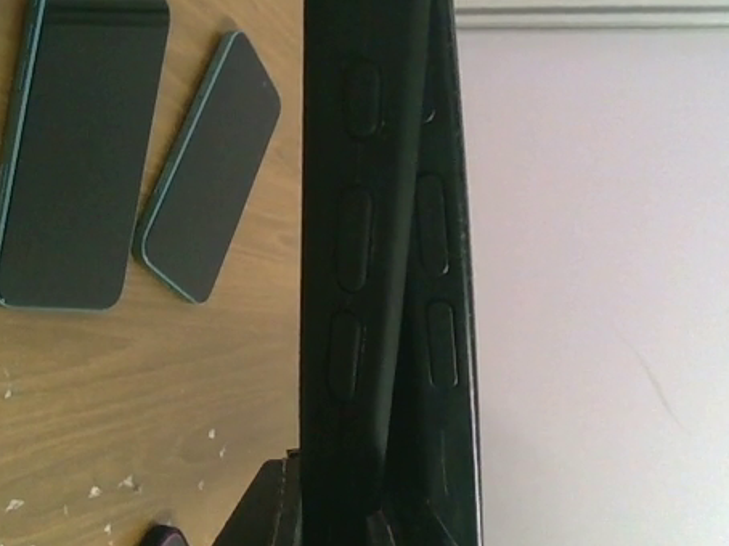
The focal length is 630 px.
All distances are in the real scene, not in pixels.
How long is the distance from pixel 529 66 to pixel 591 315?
304 millimetres

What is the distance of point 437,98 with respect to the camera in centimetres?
8.5

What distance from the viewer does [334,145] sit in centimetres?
6.9

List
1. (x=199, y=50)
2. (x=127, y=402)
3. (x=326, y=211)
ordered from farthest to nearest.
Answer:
(x=199, y=50), (x=127, y=402), (x=326, y=211)

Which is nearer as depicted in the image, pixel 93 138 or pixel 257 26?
pixel 93 138

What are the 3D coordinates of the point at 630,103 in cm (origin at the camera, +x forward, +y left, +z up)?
(72.7, -30.1, 19.2)

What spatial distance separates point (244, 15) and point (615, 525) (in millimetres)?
644

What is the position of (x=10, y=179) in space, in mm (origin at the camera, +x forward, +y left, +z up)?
(220, 128, 34)

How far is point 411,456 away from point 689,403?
0.702 metres

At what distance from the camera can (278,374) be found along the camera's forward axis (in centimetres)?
48.0

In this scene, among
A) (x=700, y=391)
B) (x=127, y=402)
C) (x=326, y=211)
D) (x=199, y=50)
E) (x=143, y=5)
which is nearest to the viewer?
(x=326, y=211)

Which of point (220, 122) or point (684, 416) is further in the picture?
point (684, 416)

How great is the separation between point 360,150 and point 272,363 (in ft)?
1.354

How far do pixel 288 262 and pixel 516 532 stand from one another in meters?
0.465

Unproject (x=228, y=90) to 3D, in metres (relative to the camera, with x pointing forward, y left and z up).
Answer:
(0.347, 0.076, 0.101)

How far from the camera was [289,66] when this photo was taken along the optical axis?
16.96 inches

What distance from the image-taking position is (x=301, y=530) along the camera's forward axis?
0.077 metres

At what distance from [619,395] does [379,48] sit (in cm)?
71.8

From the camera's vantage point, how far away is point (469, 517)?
3.43 inches

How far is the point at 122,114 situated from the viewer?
0.878ft

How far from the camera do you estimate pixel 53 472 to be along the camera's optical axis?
266mm

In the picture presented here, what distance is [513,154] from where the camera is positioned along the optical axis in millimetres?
762

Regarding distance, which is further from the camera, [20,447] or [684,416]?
[684,416]
